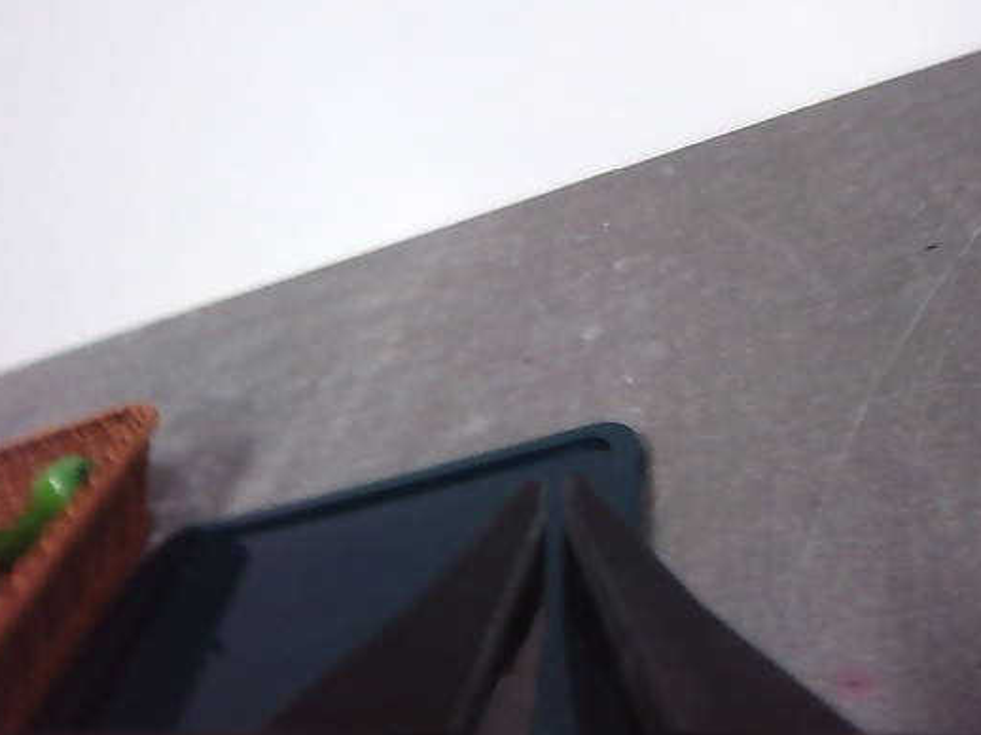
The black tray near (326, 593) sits 37 cm from the camera.
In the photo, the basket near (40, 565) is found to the left of the gripper.
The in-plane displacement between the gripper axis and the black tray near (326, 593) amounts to 10 cm to the left and 18 cm down.
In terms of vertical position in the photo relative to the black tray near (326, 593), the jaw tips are further up.
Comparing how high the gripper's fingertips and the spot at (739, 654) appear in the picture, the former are higher.
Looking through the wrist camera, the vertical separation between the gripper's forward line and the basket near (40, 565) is 17 cm down.
